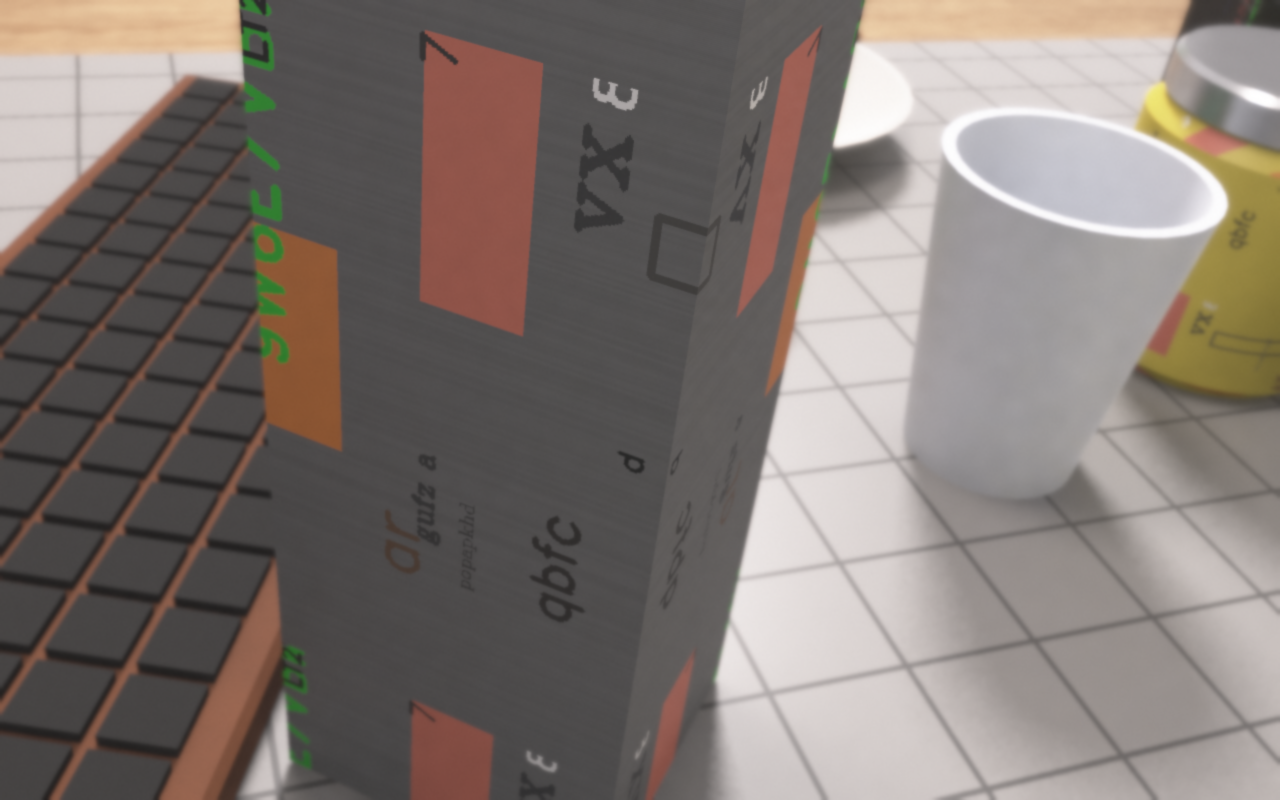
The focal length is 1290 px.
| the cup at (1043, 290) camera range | 0.318 m |
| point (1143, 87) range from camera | 0.653 m |
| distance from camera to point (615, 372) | 0.179 m |
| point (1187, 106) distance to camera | 0.389 m |
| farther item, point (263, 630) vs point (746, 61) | point (263, 630) |
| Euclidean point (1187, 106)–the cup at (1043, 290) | 0.115 m |
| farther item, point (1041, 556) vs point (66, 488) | point (1041, 556) |
